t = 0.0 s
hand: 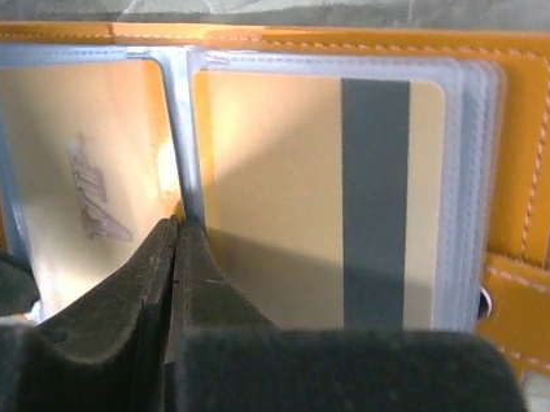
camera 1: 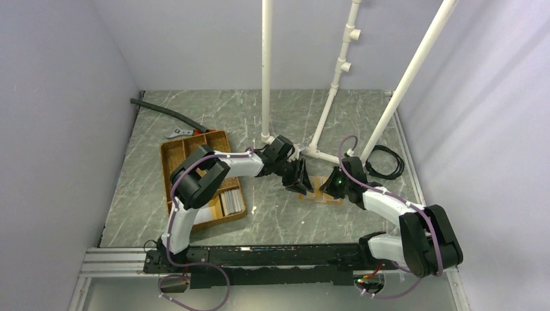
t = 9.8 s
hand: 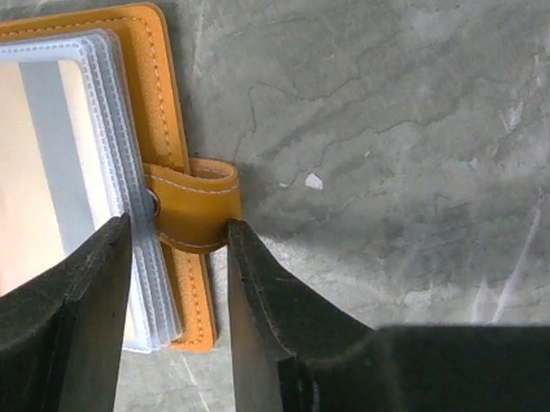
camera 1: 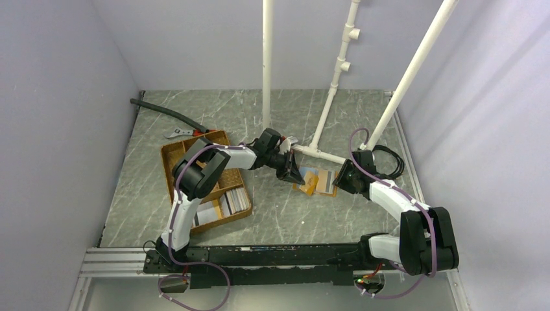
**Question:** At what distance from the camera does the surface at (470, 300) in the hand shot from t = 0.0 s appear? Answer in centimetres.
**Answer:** 12.3 cm

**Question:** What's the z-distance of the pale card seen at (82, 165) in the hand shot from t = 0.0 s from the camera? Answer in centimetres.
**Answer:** 15.0 cm

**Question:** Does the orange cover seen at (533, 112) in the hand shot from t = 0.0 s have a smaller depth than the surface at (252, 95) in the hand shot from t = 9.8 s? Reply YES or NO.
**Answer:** YES

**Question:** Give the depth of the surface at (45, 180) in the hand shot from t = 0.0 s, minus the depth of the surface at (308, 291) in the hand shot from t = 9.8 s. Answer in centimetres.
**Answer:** 5.9 cm

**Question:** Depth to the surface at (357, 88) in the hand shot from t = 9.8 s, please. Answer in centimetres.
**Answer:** 13.6 cm

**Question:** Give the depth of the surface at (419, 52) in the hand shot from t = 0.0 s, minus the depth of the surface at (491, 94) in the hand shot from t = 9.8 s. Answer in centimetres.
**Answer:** -2.1 cm

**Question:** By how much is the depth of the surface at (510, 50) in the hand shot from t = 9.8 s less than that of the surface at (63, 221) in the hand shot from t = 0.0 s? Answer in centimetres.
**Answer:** 3.5 cm

